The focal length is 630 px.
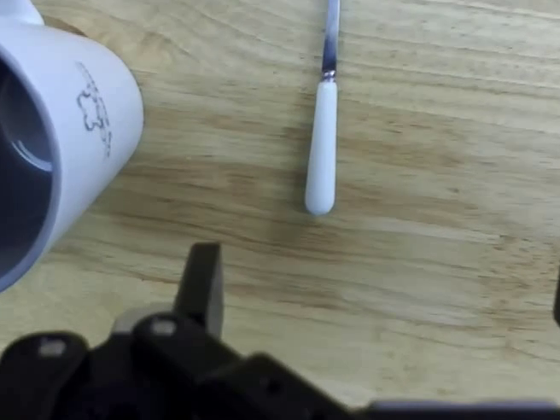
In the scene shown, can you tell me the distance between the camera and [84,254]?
306 millimetres

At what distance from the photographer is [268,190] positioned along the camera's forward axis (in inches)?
11.63

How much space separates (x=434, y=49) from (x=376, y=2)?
33mm

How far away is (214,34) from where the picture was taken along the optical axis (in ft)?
0.907

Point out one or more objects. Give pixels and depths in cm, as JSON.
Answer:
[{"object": "thicker white handle", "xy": [321, 151], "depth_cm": 28.0}, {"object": "thin metal stem", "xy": [333, 2], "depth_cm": 26.9}]

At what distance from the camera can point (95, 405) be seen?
0.366 ft

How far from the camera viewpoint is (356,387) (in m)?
0.322

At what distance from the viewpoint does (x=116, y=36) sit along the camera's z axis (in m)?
0.278

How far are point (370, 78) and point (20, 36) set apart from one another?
6.21 inches

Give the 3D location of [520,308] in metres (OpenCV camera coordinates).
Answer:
(0.117, 0.048, 0.308)

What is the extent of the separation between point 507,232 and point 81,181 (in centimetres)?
20.3

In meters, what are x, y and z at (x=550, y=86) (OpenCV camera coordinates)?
(0.120, -0.055, 0.279)

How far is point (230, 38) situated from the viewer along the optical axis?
277mm

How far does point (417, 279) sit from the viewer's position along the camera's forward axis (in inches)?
12.03

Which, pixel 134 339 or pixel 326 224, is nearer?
pixel 134 339

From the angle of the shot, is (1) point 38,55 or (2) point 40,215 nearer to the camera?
(1) point 38,55

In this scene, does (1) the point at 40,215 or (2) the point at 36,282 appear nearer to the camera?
(1) the point at 40,215

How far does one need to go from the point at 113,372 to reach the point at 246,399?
0.110 feet
